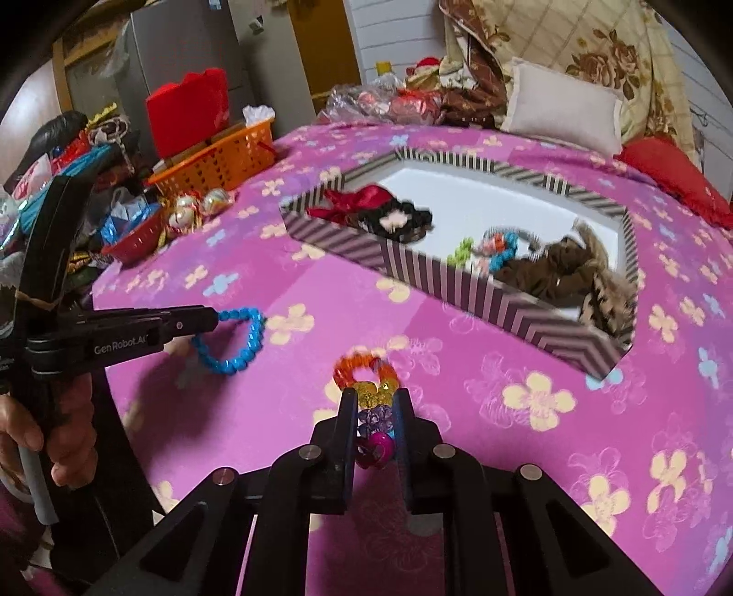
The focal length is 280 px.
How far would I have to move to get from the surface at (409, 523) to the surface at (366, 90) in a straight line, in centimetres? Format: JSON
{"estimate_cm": 118}
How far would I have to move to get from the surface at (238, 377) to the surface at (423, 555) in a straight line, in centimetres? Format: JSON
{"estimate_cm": 16}
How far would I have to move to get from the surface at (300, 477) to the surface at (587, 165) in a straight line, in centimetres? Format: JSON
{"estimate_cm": 61}
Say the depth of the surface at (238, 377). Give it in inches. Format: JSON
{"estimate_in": 7}
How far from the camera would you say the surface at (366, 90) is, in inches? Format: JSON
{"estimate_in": 31}
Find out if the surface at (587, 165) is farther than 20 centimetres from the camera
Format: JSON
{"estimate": true}
